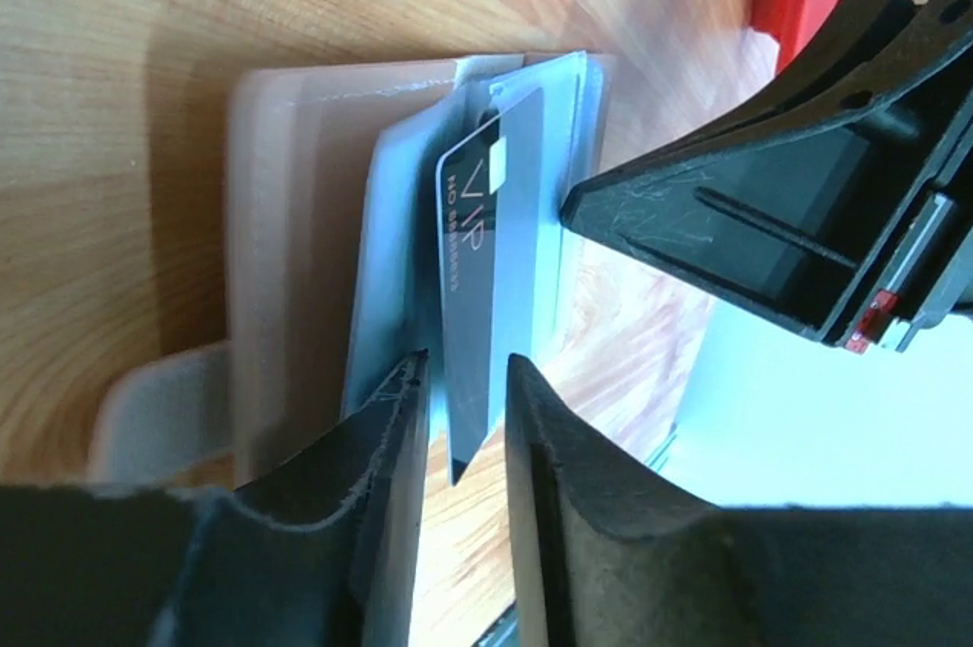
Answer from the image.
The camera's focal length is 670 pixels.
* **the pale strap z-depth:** 11 centimetres
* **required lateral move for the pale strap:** Left
